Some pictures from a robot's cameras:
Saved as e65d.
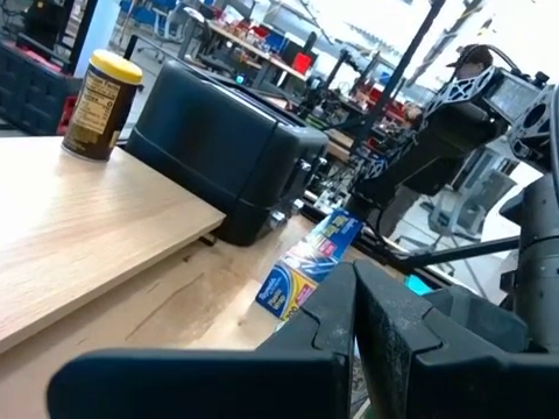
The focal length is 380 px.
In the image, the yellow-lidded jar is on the left.
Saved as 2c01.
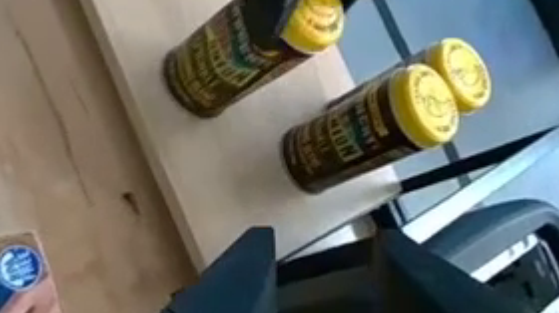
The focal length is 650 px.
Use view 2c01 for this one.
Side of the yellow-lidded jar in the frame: right.
